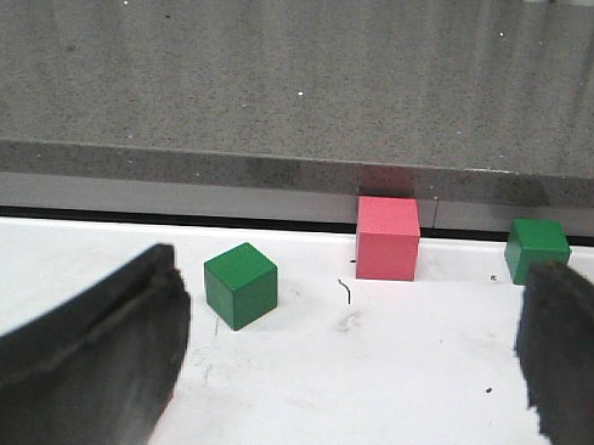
<question>will need to grip the pink cube at x=388, y=221, how wide is it
A rough figure will do. Use a full sentence.</question>
<answer>Width-wise, the pink cube at x=388, y=221 comes in at 6 cm.</answer>
<question>depth of the pink cube at x=388, y=221
A rough figure will do. Use a full sentence.</question>
<answer>Seen from the camera, the pink cube at x=388, y=221 lies at a depth of 59 cm.</answer>
